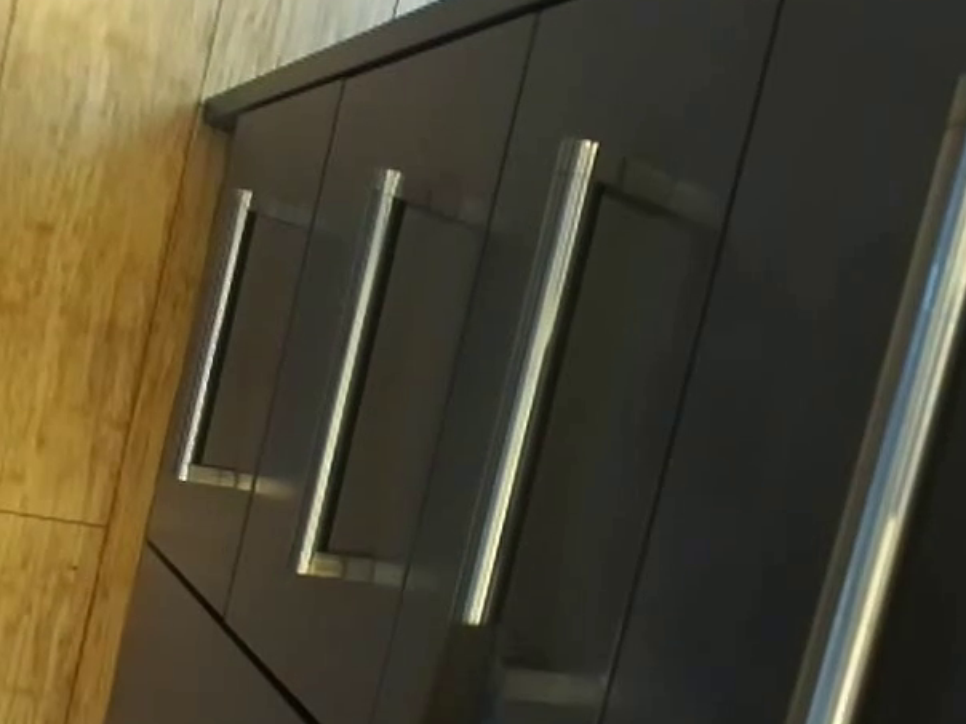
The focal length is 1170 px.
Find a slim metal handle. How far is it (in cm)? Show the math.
Pixel: (315, 563)
Edges: (318, 575), (380, 171)
Apparent size = √((380 − 318)² + (575 − 171)²) = 409 px
Physical size ≈ 17.1 cm
Depth = focal length × physical size ÷ apparent size = 1170 × 17.1 ÷ 409 = 48.9 cm
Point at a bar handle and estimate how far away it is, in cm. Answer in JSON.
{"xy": [194, 472], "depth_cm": 68.5}
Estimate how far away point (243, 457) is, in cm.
69.0
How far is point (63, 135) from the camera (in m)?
0.881
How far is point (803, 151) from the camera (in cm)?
31.4
